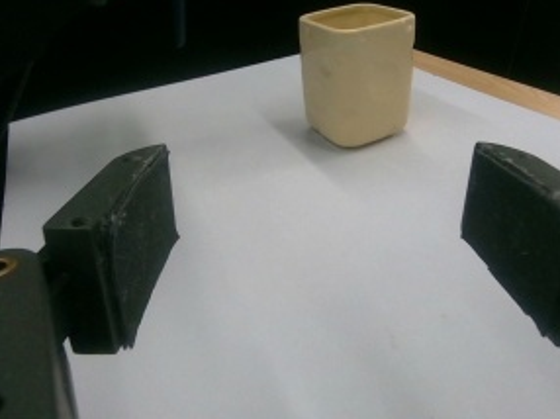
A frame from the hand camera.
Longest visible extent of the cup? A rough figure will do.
Maybe 14 cm.
